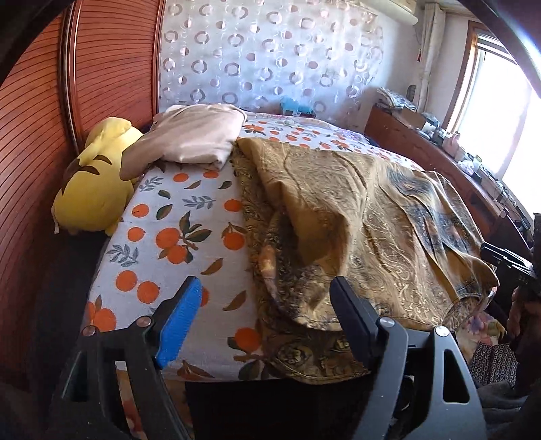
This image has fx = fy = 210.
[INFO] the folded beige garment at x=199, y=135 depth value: 27 cm
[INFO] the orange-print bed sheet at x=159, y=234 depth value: 19 cm
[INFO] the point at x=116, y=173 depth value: 41 cm
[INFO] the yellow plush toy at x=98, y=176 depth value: 36 cm
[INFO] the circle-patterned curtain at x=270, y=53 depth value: 145 cm
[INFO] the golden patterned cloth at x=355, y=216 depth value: 21 cm
